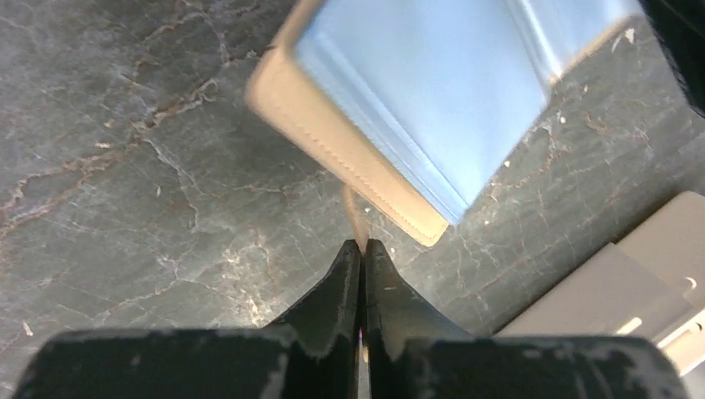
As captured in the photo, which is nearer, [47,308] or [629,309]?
[47,308]

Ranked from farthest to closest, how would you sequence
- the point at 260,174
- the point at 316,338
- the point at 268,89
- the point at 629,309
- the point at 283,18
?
the point at 629,309, the point at 260,174, the point at 283,18, the point at 268,89, the point at 316,338

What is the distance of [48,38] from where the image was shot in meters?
0.108

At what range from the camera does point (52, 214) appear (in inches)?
5.27

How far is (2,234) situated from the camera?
5.21 inches

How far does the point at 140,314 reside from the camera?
0.169 meters

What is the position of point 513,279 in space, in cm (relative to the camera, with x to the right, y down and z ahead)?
(9.6, 4.8, 25.4)

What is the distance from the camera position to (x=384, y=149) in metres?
0.123

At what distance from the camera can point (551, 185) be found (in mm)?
214

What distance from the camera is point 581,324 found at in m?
0.254

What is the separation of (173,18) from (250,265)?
9.5 centimetres

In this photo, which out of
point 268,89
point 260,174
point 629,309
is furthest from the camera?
point 629,309

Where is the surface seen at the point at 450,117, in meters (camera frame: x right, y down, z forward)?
(0.030, -0.025, 0.133)

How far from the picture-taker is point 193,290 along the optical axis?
0.562 feet

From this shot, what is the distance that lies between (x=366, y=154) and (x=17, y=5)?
90 mm

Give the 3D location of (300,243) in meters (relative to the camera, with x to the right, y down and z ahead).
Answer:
(-0.021, 0.018, 0.177)

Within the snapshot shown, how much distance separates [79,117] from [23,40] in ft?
0.072

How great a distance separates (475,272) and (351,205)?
98 millimetres

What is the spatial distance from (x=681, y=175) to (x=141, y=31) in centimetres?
29.6

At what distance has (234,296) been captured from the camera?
0.181 metres

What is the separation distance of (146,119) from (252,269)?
0.241 feet

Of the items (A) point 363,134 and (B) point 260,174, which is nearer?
(A) point 363,134

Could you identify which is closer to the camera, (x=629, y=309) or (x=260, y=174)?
(x=260, y=174)
